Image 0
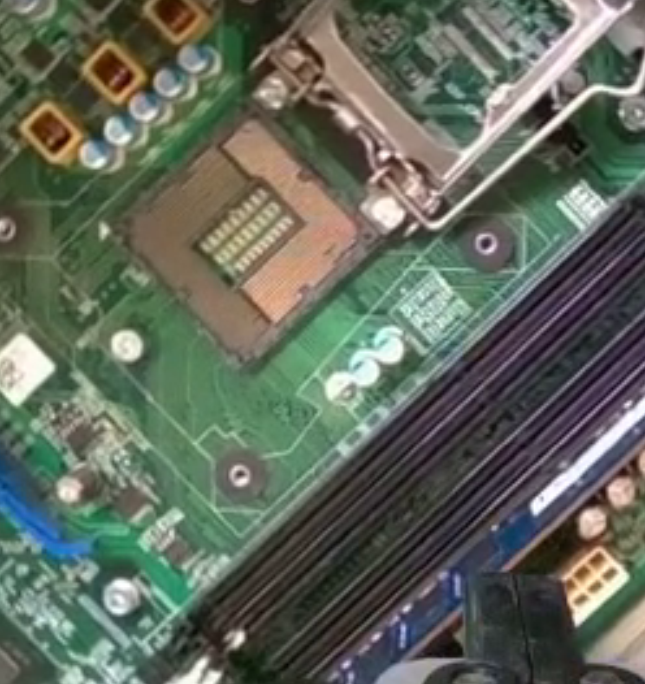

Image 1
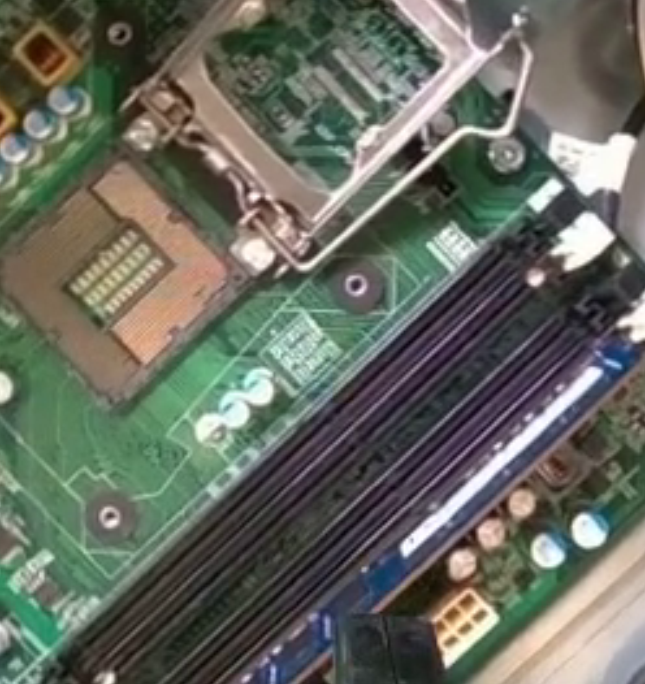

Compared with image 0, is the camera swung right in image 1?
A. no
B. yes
B. yes
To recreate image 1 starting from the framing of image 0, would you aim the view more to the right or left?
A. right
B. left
A. right
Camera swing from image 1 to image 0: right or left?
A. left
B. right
A. left
